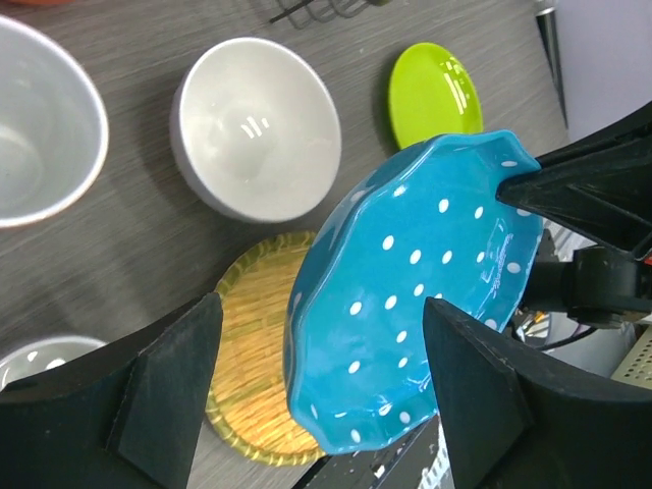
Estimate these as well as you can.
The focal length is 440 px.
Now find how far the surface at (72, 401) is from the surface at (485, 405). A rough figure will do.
8 cm
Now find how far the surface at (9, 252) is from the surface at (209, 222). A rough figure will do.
12 cm
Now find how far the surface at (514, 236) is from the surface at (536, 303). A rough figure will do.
29 cm
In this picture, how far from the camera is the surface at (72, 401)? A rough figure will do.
6 cm
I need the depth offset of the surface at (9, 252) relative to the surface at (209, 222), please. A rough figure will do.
-7 cm
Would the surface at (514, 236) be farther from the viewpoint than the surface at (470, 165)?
Yes
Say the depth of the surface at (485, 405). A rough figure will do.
9 cm
